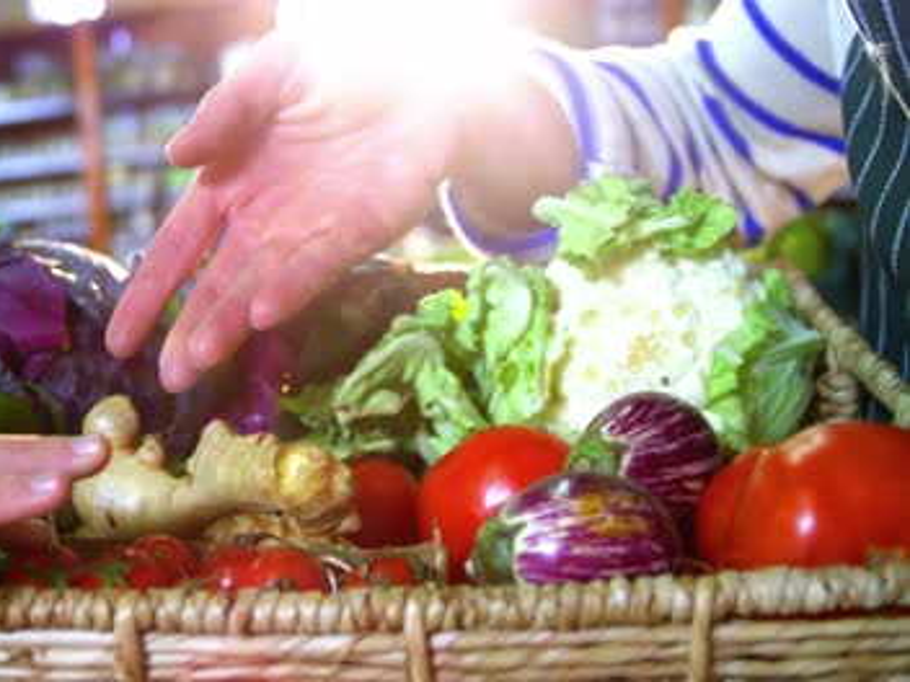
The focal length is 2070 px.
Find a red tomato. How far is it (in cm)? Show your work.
Pixel: (482, 484)
Edges: (425, 538), (539, 430)
Size in the image = √((539 - 425)² + (538 - 430)²) = 157 px
Actual size ≈ 7.2 cm
Distance = focal length · actual size / size in the image = 2070 · 7.2 / 157 = 94.9 cm
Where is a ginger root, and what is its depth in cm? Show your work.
Pixel: (208, 481)
Edges: (78, 481), (352, 489)
Size in the image = √((352 - 78)² + (489 - 481)²) = 274 px
Actual size ≈ 12.7 cm
Distance = focal length · actual size / size in the image = 2070 · 12.7 / 274 = 95.9 cm
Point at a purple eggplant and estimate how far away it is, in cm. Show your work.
Pixel: (575, 533)
Edges: (474, 543), (673, 523)
Size in the image = √((673 - 474)² + (543 - 523)²) = 200 px
Actual size ≈ 7.8 cm
Distance = focal length · actual size / size in the image = 2070 · 7.8 / 200 = 80.7 cm
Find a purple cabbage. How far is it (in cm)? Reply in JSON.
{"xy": [40, 337], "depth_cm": 106.4}
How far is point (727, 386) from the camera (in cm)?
105.0
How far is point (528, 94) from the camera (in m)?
1.164
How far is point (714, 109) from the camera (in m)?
1.184
